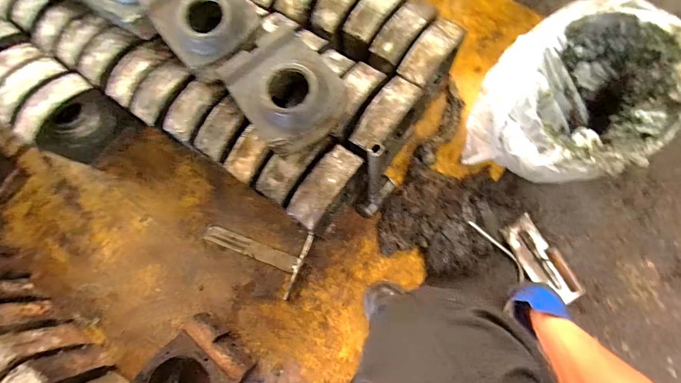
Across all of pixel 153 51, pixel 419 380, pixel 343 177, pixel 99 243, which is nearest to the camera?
pixel 419 380

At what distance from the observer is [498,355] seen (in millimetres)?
191

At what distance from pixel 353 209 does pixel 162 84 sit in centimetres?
46.4

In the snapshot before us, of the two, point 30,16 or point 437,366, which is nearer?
point 437,366

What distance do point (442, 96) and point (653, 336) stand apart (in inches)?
26.68

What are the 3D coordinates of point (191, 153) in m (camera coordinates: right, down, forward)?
(-0.369, -0.095, 0.783)

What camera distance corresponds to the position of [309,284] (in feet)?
2.285

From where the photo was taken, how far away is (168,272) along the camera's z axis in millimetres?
725

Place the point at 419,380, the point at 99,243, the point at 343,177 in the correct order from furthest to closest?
the point at 99,243 > the point at 343,177 > the point at 419,380

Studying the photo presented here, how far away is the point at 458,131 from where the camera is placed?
0.747 m

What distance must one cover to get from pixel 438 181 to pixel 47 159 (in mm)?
976

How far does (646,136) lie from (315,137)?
0.611 metres

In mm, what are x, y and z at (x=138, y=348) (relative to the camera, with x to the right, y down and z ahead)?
(-444, 345, 695)

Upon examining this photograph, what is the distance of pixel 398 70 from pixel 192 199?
0.558 m

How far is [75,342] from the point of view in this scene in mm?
670

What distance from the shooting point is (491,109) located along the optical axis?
657 millimetres

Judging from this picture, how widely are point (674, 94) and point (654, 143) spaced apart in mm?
129

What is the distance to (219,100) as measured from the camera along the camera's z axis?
62.1 centimetres

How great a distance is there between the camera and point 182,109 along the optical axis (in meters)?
0.610

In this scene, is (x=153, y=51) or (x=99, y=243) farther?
(x=99, y=243)

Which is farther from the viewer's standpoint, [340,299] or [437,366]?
[340,299]

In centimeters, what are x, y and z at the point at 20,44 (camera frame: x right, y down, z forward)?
(-69.0, -31.8, 68.5)

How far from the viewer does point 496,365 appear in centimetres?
18.5
